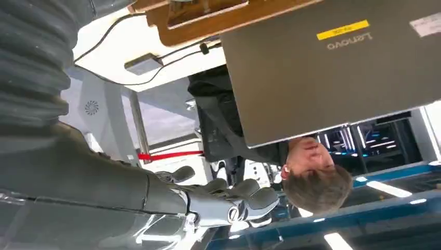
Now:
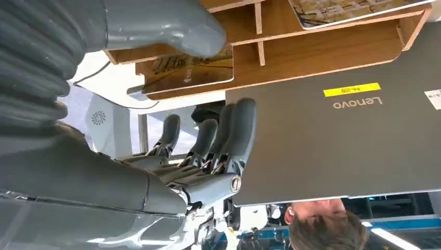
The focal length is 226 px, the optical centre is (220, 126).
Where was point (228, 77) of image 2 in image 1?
[244, 1]
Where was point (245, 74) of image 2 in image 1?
[250, 10]
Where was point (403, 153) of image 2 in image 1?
[394, 79]
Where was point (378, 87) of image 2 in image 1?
[367, 24]
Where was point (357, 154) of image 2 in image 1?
[353, 87]
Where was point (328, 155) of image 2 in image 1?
[327, 91]
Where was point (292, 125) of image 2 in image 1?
[291, 70]
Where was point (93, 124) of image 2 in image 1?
[88, 115]
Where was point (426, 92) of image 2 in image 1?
[411, 22]
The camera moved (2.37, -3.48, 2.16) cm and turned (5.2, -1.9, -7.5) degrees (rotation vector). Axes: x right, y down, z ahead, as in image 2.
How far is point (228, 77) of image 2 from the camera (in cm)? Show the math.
Match in image 1: (244, 1)
Lens distortion: small
Without the rotation = (244, 1) rotated by (-5.2, 1.9, 7.5) degrees = (265, 30)
Disparity in y = 30 - 77 = -47 px
Pixels from centre = 30 - 126 = -96 px
Depth = (focal length * move down - pixels from centre * move ahead) / disparity = (226 * (-3.48) - (-96) * 2.16) / (-47) = (-786.48 - (-207.36)) / (-47) = -579.12 / (-47) = 12.3 cm
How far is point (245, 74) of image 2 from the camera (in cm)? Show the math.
Match in image 1: (250, 10)
Lens distortion: small
Without the rotation = (250, 10) rotated by (-5.2, 1.9, 7.5) degrees = (269, 39)
Disparity in y = 39 - 74 = -35 px
Pixels from centre = 39 - 126 = -87 px
Depth = (focal length * move down - pixels from centre * move ahead) / disparity = (226 * (-3.48) - (-87) * 2.16) / (-35) = (-786.48 - (-187.92)) / (-35) = -598.56 / (-35) = 17.1 cm
